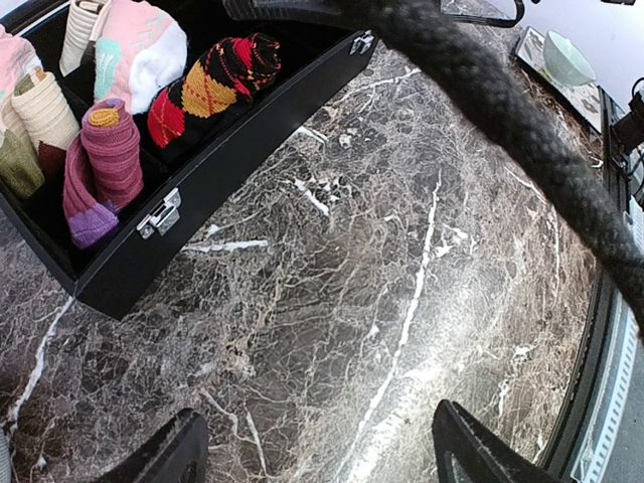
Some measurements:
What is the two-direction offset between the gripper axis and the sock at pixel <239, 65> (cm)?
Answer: 4.3 cm to the left, 10.6 cm up
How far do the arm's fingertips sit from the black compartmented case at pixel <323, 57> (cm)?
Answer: approx. 23.8 cm
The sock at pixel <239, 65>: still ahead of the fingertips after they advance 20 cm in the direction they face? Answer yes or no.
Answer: no
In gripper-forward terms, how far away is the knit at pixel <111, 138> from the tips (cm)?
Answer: approx. 10.2 cm
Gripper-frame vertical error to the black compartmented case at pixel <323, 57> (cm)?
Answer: 11.9 cm up
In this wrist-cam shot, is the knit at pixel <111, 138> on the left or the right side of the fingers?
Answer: left
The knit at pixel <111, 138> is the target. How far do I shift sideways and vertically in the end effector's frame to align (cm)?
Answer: 11.0 cm to the left, 7.4 cm up
